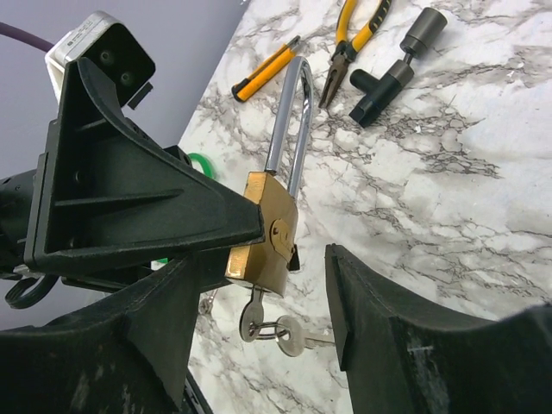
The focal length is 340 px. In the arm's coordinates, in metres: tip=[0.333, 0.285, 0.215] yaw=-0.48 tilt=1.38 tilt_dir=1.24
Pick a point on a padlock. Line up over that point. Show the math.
Padlock: at (261, 265)
Spot straight below the gripper: (265, 253)
Offset right in the image ≈ 0.007 m
Offset up in the image ≈ -0.009 m
Image right, in the arm's axes = (cos(yaw), sin(yaw)) = (cos(-0.48), sin(-0.48)) = (0.887, -0.462)
Image up, in the arm's axes = (-sin(yaw), cos(yaw)) = (0.462, 0.887)
Move = offset right × image right + offset up × image up = 0.007 × (0.887, -0.462) + (-0.009) × (0.462, 0.887) = (0.002, -0.011) m
Goal = tip + move = (0.333, 0.285) + (0.002, -0.011) = (0.335, 0.274) m
Length of the move = √(0.002² + (-0.011)²) = 0.011 m
Lined up before moving (within 0.02 m)? 0.011 < 0.02, so yes
